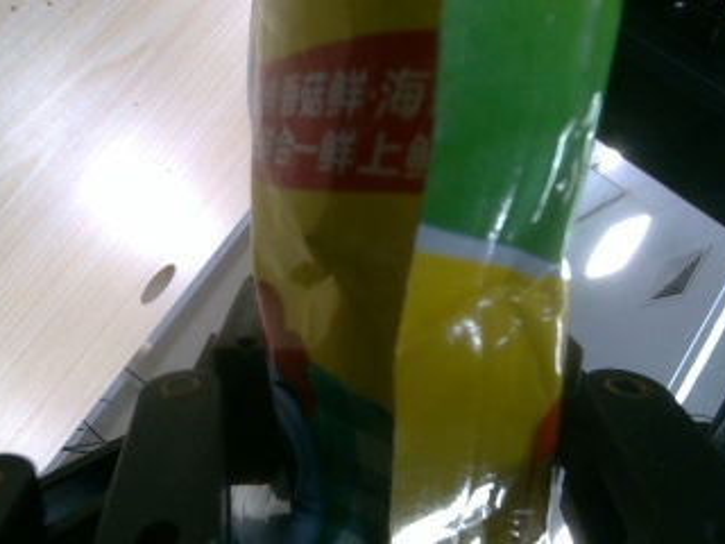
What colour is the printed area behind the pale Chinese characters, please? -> The area behind the characters is red.
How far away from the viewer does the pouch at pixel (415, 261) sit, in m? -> 0.058
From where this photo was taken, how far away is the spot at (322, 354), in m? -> 0.064
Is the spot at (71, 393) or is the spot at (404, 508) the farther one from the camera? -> spot at (71, 393)
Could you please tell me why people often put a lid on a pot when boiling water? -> A lid keeps the heat in, so the water boils sooner.
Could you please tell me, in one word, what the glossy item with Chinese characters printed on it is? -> Packet
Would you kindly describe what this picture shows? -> A shiny, colourful packet is held up close between dark gripper parts, with a light wood-grain surface on the left and a ceiling with lights on the right.
